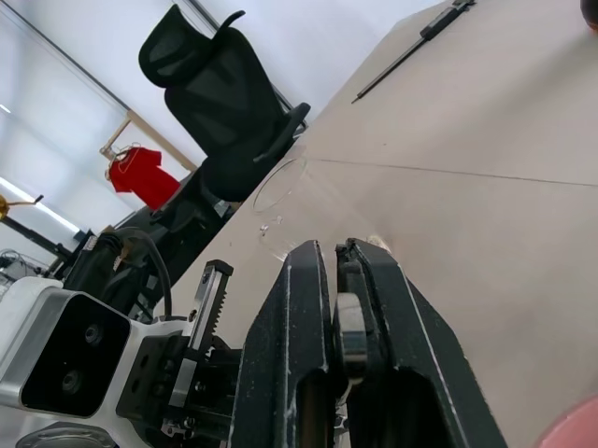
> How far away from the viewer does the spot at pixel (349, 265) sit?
Somewhere near 8.0 cm.
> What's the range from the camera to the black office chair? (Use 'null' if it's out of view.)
The depth is 106.1 cm.
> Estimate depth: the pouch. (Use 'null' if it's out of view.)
null
